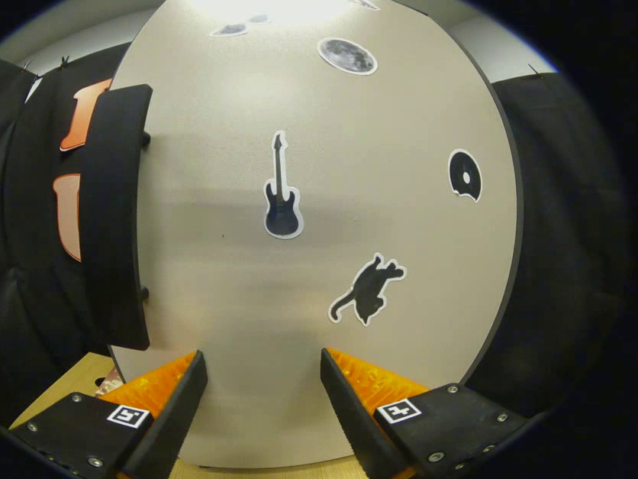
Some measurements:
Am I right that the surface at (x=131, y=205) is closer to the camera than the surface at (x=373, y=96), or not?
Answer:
Yes.
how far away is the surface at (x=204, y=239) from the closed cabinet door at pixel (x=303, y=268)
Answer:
59 millimetres.
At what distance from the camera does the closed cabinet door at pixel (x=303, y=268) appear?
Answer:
140 millimetres.
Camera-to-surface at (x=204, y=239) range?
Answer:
122 millimetres.
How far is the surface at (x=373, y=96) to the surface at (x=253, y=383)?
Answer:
245 millimetres.
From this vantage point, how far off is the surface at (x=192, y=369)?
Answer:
105 millimetres.
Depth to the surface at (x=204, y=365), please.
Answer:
129 millimetres.
